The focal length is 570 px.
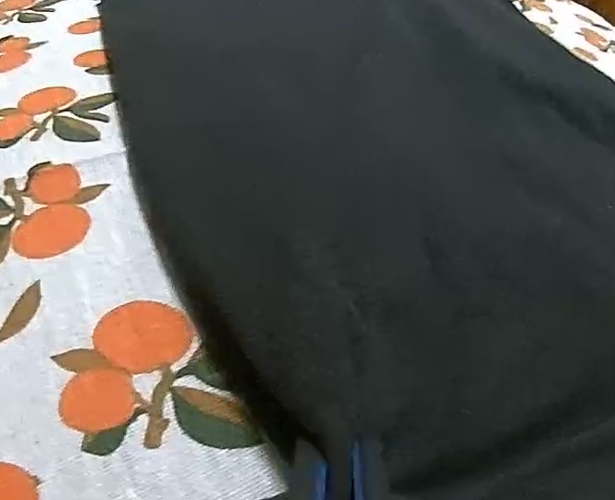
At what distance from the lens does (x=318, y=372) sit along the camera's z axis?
0.447 ft

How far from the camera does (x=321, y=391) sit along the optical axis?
0.435 ft

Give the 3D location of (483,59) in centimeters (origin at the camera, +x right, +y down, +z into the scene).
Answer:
(8.4, -9.5, 25.7)

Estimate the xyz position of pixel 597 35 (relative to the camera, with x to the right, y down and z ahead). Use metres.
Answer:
(0.243, -0.190, 0.412)

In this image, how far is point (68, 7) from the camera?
0.986ft

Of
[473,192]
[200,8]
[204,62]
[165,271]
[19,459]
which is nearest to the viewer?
[19,459]

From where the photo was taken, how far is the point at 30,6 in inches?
11.83

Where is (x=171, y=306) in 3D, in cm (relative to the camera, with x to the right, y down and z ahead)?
(-3.9, 1.6, 15.7)

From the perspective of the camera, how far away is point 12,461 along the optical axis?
0.380 ft

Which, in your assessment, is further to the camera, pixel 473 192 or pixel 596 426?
pixel 473 192

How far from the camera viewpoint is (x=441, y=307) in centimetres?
15.5

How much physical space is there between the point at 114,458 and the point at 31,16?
282 millimetres

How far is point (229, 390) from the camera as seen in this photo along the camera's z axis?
14.1 cm

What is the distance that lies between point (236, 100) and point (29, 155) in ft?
0.275

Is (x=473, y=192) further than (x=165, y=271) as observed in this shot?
Yes

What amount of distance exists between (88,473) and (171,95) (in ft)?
0.503

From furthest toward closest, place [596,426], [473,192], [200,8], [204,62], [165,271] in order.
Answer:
[200,8]
[204,62]
[473,192]
[165,271]
[596,426]

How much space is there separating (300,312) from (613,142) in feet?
0.580

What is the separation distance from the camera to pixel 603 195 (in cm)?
20.3

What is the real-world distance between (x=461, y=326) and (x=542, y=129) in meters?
0.122

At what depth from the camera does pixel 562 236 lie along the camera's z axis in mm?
181

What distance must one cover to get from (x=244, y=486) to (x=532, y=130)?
185 millimetres

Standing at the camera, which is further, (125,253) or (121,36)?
(121,36)
